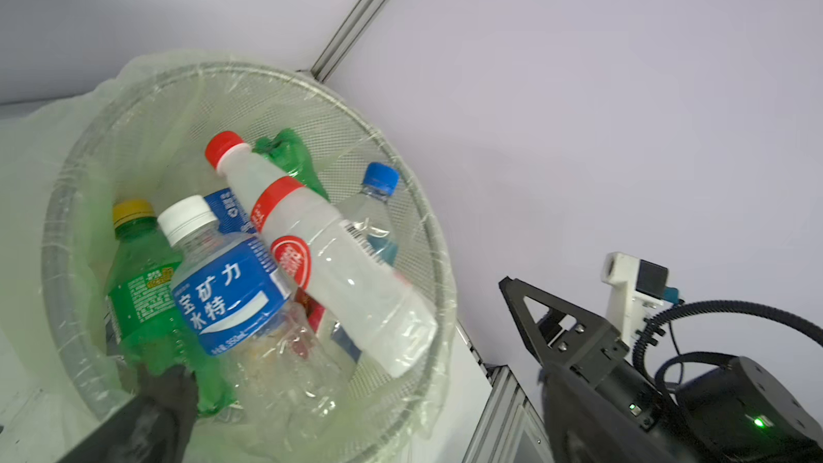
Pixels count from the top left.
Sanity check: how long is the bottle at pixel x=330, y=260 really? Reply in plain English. 20.4 centimeters or so.
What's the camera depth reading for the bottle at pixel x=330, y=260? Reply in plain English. Approximately 20.9 centimeters.
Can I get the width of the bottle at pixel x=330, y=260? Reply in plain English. Maybe 4.6 centimeters.
